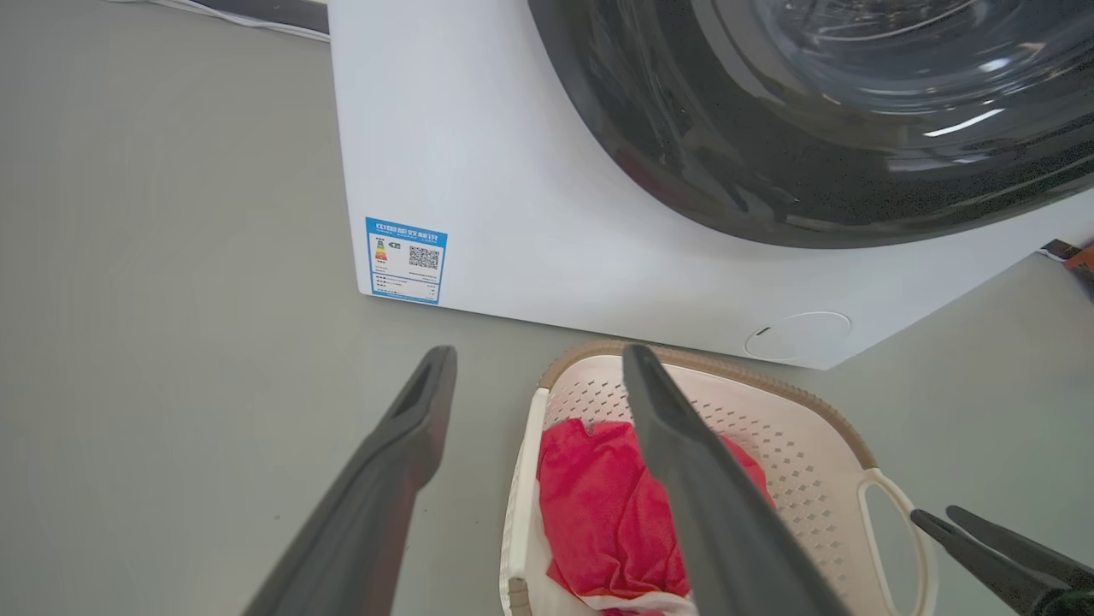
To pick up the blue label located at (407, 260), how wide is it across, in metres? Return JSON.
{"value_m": 0.072}
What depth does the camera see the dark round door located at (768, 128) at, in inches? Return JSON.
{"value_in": 10.8}
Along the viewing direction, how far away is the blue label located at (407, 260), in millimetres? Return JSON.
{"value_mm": 421}
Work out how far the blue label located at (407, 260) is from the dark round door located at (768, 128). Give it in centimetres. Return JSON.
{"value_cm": 32.9}
